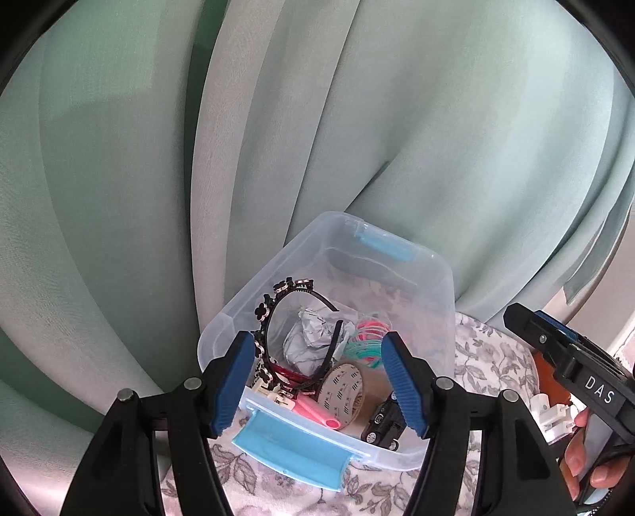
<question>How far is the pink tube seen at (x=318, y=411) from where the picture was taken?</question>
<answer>About 21 centimetres from the camera.</answer>
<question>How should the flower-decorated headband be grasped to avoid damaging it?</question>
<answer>Gently, by its plain band, avoiding the flowers.</answer>
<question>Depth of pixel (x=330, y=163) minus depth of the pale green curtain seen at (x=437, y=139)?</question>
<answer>Roughly 6 centimetres farther from the camera.</answer>
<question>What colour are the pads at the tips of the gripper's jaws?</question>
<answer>Blue</answer>
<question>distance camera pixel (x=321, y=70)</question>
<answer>Pixel (x=321, y=70) sits about 21 centimetres away.</answer>
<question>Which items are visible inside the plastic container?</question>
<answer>The container holds a dark flower-decorated headband, a roll of tape, a pink cylindrical object, a small black toy car, crumpled pale material and some coloured bands.</answer>
